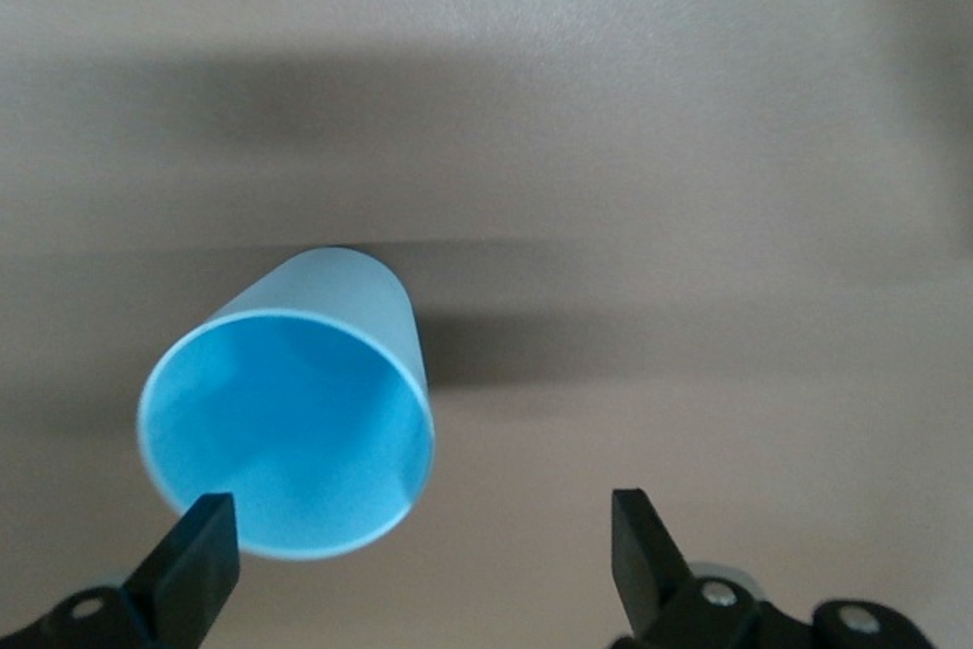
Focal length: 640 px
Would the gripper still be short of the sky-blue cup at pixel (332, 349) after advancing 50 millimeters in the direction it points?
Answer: Yes.
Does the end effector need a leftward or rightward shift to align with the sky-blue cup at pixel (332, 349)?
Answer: Left, judging by the image.
